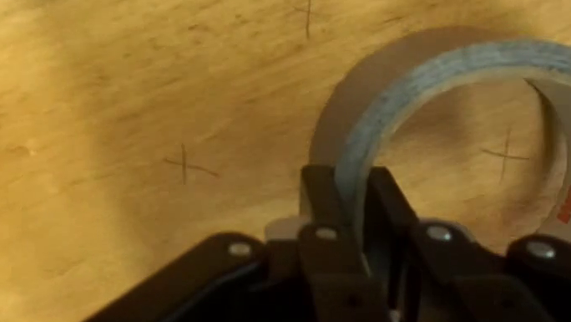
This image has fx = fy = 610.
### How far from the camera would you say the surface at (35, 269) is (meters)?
0.219 m

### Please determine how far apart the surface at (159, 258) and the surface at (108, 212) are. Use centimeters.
2.5 cm

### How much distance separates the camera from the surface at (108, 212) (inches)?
8.4 in

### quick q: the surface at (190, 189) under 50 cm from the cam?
yep

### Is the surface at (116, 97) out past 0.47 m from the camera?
nope

